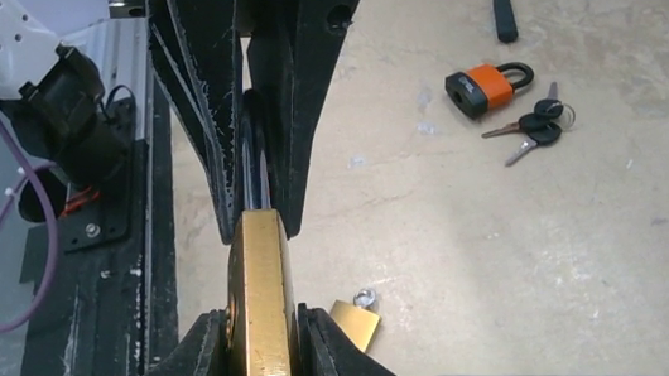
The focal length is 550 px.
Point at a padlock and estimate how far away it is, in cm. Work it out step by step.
Pixel: (482, 87)
Edge pixels: (453, 101), (528, 66)
Span in pixels = sqrt((528 - 453)**2 + (101 - 66)**2) = 83 px
Actual span ~ 7.7 cm
Distance = focal length * actual span / span in pixels = 550 * 7.7 / 83 = 51.0 cm
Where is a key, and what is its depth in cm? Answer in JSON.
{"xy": [542, 138], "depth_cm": 44.7}
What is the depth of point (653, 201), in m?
0.394
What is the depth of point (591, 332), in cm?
35.5
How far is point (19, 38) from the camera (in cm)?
44.4
